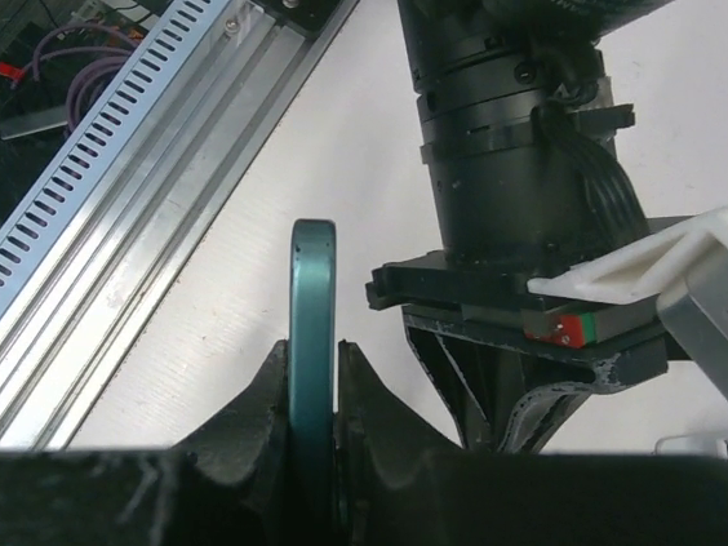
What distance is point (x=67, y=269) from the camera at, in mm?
The depth of point (x=67, y=269) is 402 mm.
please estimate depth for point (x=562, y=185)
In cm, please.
Point (x=562, y=185) appears at a camera distance of 16.0 cm.
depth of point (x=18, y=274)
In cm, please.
Point (x=18, y=274) is at a depth of 39.2 cm.
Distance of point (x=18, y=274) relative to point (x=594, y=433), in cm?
From point (x=594, y=433) to point (x=18, y=274) it is 47.0 cm.
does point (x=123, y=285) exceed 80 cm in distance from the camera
no
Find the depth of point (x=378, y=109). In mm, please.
The camera is separated from point (x=378, y=109) by 483 mm.
